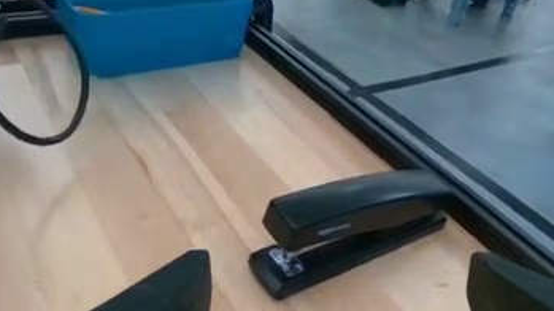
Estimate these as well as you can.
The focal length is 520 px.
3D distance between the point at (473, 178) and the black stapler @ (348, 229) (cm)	176
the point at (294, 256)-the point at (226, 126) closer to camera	point at (294, 256)
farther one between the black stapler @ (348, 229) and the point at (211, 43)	point at (211, 43)
